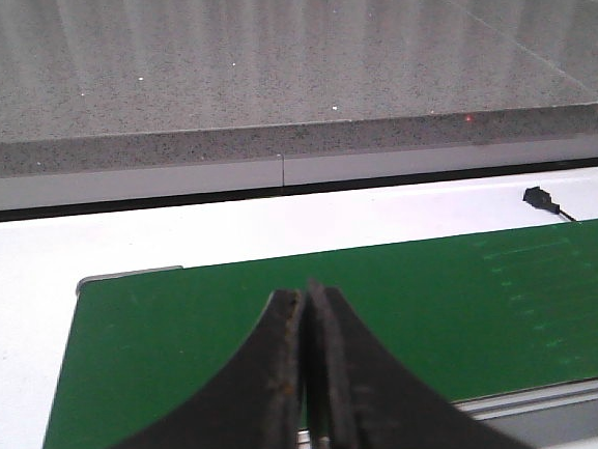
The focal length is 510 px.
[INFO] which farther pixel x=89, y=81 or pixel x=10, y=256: pixel x=89, y=81
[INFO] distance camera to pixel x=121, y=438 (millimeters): 291
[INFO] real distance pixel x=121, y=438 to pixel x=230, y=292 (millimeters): 125
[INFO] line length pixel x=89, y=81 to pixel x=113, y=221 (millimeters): 199
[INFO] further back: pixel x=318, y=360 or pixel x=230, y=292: pixel x=230, y=292
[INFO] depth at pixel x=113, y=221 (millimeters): 572
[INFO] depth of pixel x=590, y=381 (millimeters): 322
